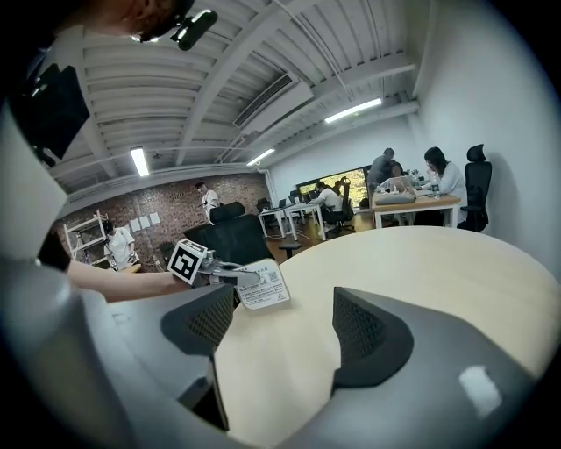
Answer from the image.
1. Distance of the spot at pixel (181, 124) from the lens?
Estimated at 5.8 feet.
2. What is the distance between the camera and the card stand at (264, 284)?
It's 0.9 feet away.
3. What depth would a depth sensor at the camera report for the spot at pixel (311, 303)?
1.0 feet from the camera.
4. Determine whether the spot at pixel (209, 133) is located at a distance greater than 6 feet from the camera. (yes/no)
yes
